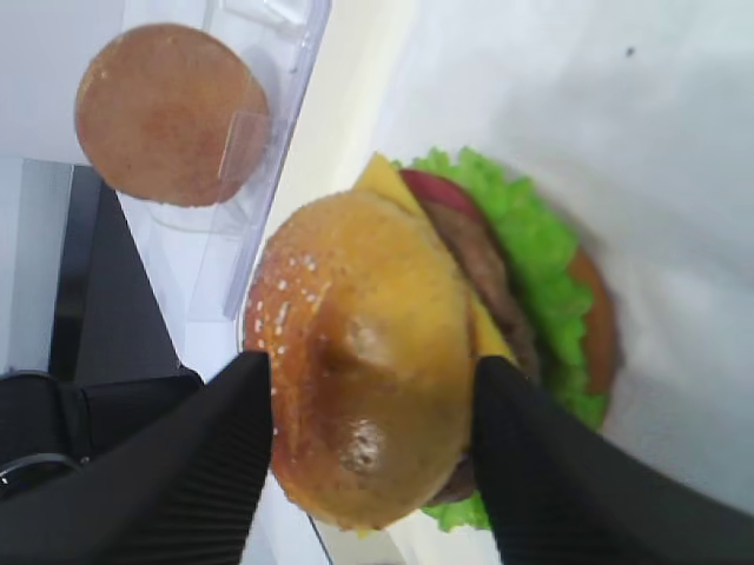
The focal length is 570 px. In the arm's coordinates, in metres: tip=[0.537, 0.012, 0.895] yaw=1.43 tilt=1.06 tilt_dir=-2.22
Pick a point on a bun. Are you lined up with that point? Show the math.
Bun: pixel (163, 91)
Spot straight below the gripper: (402, 380)
Gap right in the picture ~ -0.195 m
Gap up in the picture ~ 0.121 m
Picture right, in the arm's axes = (cos(yaw), sin(yaw)) = (cos(1.43), sin(1.43)) = (0.140, 0.990)
Picture up, in the arm's axes = (-sin(yaw), cos(yaw)) = (-0.990, 0.140)
Move = gap right * picture right + gap up * picture up = -0.195 * (0.140, 0.990) + 0.121 * (-0.990, 0.140) = (-0.147, -0.176) m
Target = tip + move = (0.537, 0.012) + (-0.147, -0.176) = (0.390, -0.164) m
Distance to move = sqrt((-0.147)**2 + (-0.176)**2) = 0.229 m
Lined up (within 0.02 m)? 0.229 >= 0.02, so no
